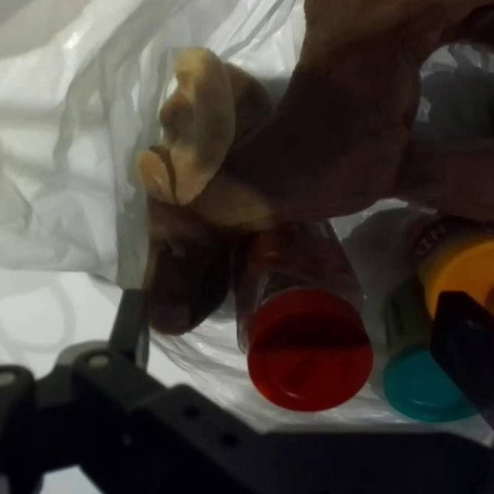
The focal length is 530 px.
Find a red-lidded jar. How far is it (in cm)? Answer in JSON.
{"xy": [304, 343], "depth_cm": 18.7}
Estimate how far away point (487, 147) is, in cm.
19.5
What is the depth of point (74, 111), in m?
0.17
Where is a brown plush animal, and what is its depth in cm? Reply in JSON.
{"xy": [324, 157], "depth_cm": 20.3}
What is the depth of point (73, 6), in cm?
14.6
